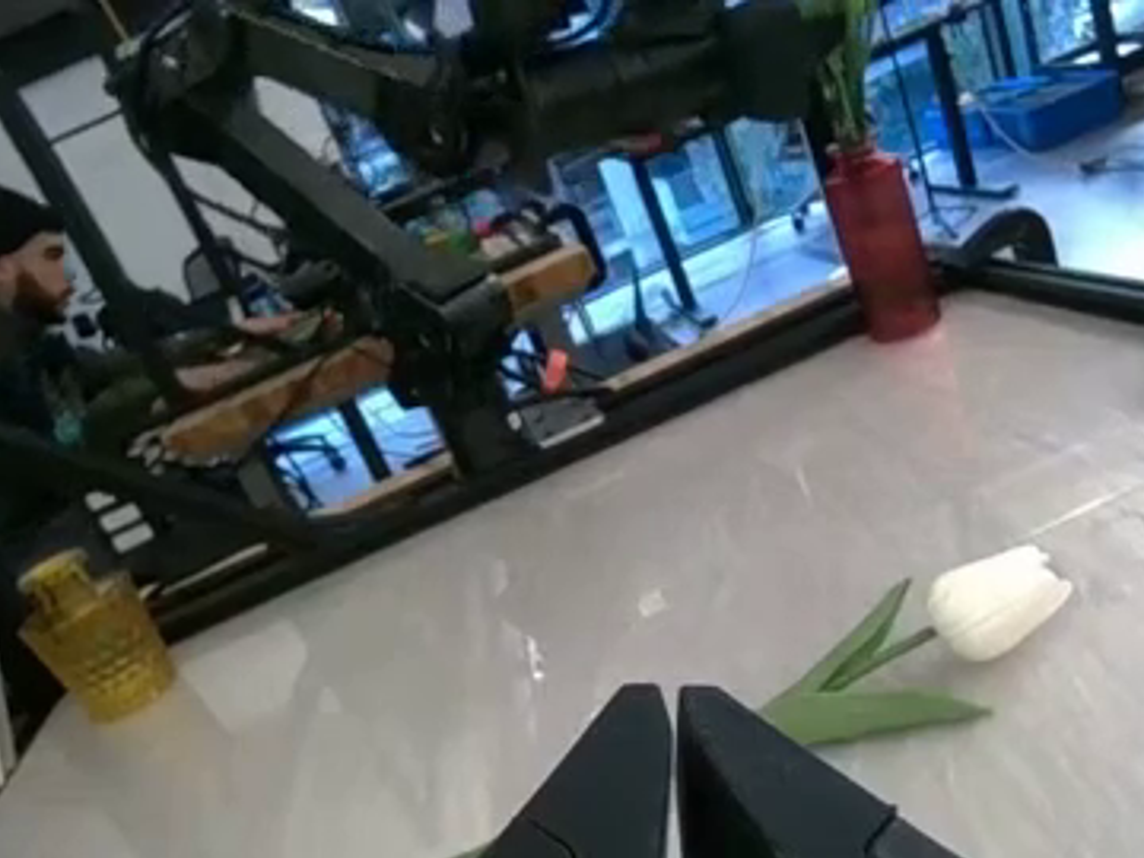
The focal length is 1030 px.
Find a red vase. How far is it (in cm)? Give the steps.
Pixel: (869, 204)
Edge pixels: (852, 148), (908, 334)
Span in pixels = √((908 - 852)² + (334 - 148)²) = 194 px
Real span ≈ 12.3 cm
Distance from the camera = focal length · real span / span in pixels = 1030 · 12.3 / 194 = 65.3 cm
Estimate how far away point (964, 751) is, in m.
0.333
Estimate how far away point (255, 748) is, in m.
0.546
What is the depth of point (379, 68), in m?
0.612
